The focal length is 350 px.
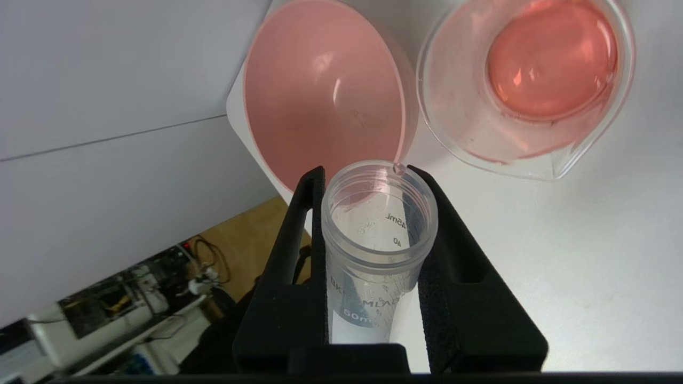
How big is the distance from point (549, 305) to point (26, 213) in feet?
1.614

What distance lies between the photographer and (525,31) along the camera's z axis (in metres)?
0.216

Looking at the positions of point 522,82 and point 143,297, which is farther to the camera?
point 143,297

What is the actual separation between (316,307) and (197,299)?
7.901ft

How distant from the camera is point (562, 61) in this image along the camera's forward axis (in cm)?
21.2

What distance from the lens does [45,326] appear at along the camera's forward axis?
185.7cm

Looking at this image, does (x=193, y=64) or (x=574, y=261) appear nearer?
(x=574, y=261)

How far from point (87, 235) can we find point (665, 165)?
585 millimetres

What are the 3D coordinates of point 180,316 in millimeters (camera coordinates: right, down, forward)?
(-980, 790, 2125)

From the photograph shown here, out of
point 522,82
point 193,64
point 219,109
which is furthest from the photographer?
point 219,109

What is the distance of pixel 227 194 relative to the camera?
0.695 m

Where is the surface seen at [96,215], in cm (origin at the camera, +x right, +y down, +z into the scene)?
(-30.3, 3.3, 42.9)

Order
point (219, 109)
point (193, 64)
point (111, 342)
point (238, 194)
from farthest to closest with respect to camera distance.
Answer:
point (111, 342), point (238, 194), point (219, 109), point (193, 64)

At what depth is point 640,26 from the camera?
0.619 feet

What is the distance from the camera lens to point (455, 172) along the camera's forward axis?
11.15 inches

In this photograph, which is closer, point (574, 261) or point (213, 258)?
point (574, 261)

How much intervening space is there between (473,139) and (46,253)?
0.503 metres

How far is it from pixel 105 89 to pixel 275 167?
0.158 metres

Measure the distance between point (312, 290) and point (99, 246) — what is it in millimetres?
550

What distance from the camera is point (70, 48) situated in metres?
0.242

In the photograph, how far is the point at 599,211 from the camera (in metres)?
0.230

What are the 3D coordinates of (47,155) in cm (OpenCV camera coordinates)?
(-26.1, -3.1, 30.6)

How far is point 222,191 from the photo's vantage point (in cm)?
66.3
